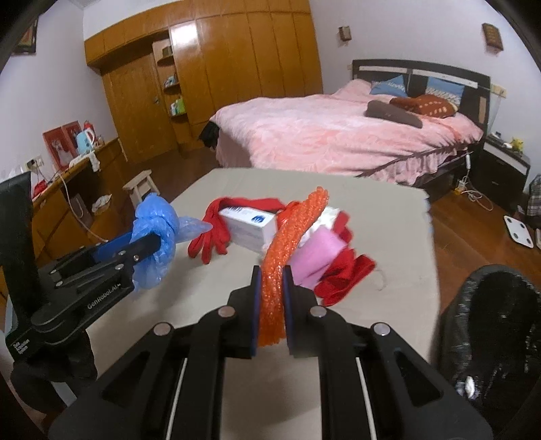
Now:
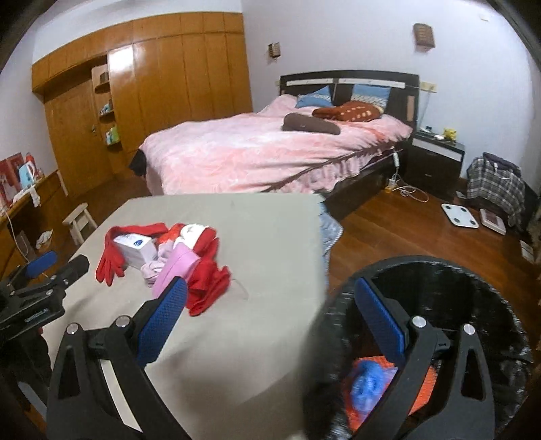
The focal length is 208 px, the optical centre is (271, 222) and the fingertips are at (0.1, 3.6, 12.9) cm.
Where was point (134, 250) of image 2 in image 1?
[252, 228]
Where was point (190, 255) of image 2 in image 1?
[337, 240]
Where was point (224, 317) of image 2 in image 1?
[363, 309]
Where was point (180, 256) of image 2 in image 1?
[324, 240]
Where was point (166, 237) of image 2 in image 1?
[285, 215]
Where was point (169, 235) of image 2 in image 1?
[288, 213]
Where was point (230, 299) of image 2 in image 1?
[364, 290]
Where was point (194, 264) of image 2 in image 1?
[342, 250]
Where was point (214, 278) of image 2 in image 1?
[359, 267]
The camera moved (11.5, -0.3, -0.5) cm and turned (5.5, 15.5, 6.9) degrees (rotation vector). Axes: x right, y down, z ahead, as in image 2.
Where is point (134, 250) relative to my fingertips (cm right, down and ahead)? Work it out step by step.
Same point in image 1: (252, 228)
Lens distortion: too large to triangulate
Depth by eye ≈ 26.8 cm
Right of the camera ≈ -21.2 cm
Down from the camera ≈ 4.5 cm
From the fingertips = (right, down, depth) − fingertips = (-21.2, 4.5, 26.8) − (0.1, 3.6, 12.9) = (-21.3, 0.9, 13.9) cm
If I closed now, would that point be between the fingertips? no
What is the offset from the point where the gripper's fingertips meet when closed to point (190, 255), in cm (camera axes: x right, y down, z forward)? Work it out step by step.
Same point in image 1: (337, 240)
Lens distortion: too large to triangulate
Depth by eye ≈ 24.0 cm
Right of the camera ≈ -10.0 cm
Down from the camera ≈ 4.1 cm
From the fingertips = (right, down, depth) − fingertips = (-10.0, 4.1, 24.0) − (0.1, 3.6, 12.9) = (-10.1, 0.5, 11.1) cm
If I closed now, would that point be between the fingertips? no
